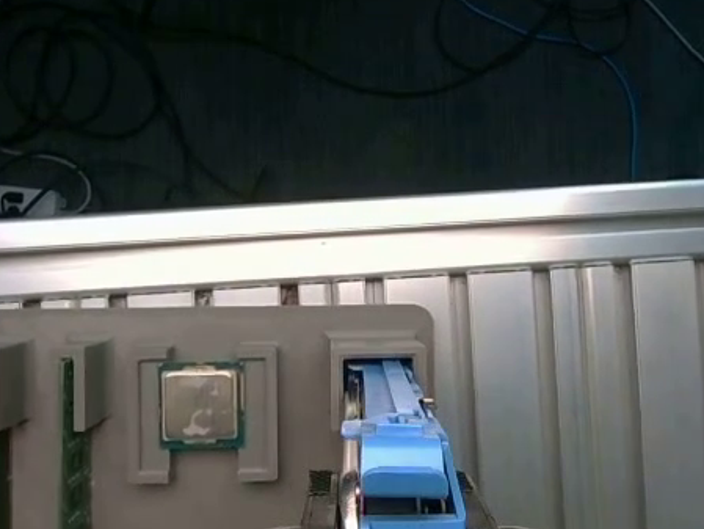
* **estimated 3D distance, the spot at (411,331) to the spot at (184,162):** 92.2 cm
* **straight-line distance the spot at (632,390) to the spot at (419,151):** 87.1 cm
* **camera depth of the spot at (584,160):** 112.5 cm
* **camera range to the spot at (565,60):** 112.6 cm
